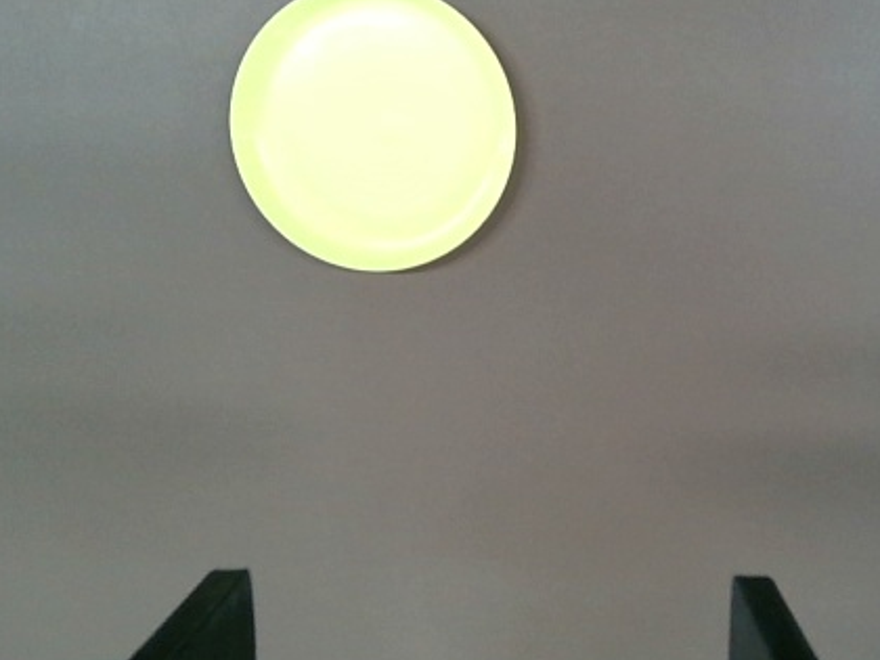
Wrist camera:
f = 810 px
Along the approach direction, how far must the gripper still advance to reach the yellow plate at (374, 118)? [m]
Close to 0.387 m.
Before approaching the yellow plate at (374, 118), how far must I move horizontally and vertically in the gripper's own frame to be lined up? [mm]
It's 104 mm left and 136 mm up in the gripper's frame.
